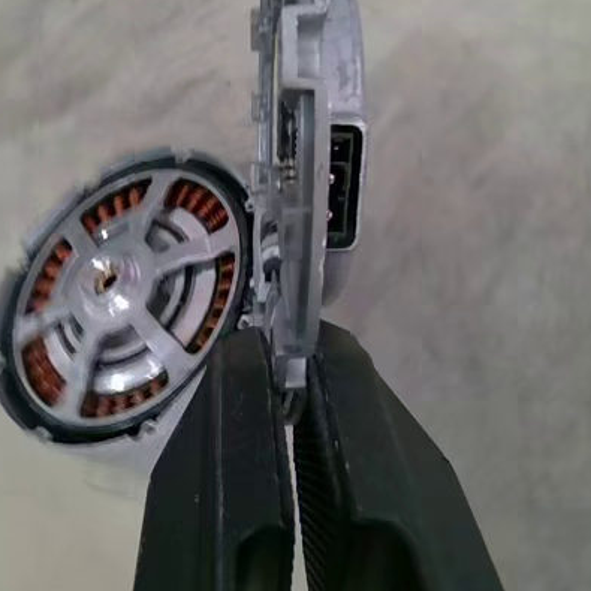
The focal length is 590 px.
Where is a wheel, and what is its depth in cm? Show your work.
Pixel: (115, 310)
Edges: (14, 420), (230, 175)
Span in pixels = sqrt((230 - 14)^2 + (420 - 175)^2) = 327 px
True span: about 8.8 cm
Distance = focal length * true span / span in pixels = 590 * 8.8 / 327 = 15.9 cm
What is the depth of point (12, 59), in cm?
33.3
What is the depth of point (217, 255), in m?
0.150
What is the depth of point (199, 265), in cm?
15.3
